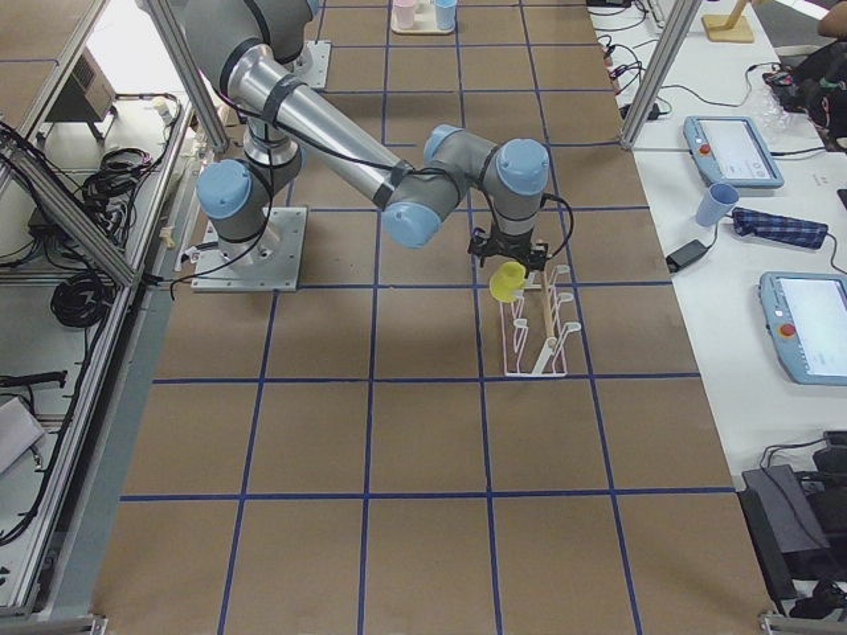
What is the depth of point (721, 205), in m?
1.294
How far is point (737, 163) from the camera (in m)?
1.448
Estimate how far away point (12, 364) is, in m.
1.788
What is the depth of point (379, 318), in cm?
114.0
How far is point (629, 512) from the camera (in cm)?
92.6
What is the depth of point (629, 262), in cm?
121.0
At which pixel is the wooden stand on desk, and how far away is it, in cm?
(732, 28), 179.6 cm
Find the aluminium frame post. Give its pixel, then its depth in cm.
(678, 36), 111.3 cm
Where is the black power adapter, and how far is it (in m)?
(691, 250), 1.296 m
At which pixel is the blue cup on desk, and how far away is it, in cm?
(717, 200), 129.4 cm
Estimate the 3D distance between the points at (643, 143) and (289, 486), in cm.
140.5
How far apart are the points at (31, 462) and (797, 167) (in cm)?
260.4
